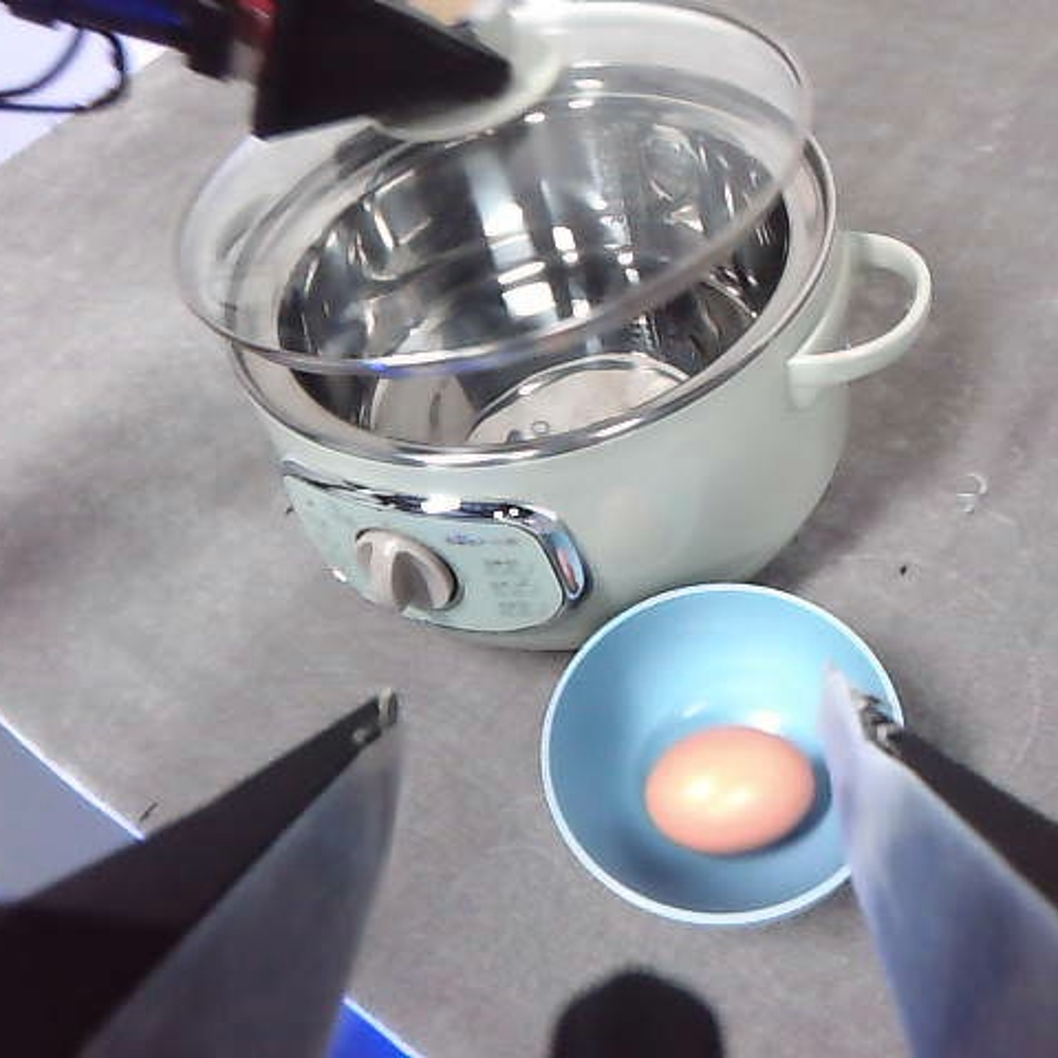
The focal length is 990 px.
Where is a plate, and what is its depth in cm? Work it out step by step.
Location: (627, 686)
Opposite edges: (657, 912), (764, 590)
Size in pixels = sqrt((764 - 657)^2 + (912 - 590)^2) = 339 px
Real size ≈ 11.8 cm
Distance = focal length * real size / size in pixels = 990 * 11.8 / 339 = 34.5 cm
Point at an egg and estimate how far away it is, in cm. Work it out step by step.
Location: (732, 790)
Opposite edges: (644, 790), (814, 790)
Size in pixels = 814 - 644 = 170 px
Real size ≈ 5.9 cm
Distance = focal length * real size / size in pixels = 990 * 5.9 / 170 = 34.4 cm
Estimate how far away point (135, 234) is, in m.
0.683
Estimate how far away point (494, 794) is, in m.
0.389
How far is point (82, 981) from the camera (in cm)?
6.3
